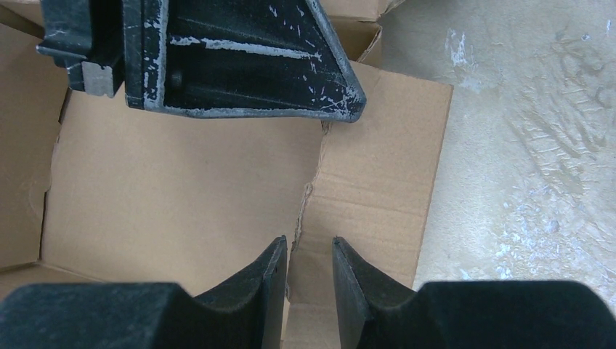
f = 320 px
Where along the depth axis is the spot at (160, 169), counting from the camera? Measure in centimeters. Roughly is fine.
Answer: 25
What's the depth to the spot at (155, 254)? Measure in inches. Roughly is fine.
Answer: 10
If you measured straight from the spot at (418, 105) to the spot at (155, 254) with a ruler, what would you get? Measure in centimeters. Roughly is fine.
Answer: 22
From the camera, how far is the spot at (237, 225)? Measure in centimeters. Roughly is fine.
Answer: 23
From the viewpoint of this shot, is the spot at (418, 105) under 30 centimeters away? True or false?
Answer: true
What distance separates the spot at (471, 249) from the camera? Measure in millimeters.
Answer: 198
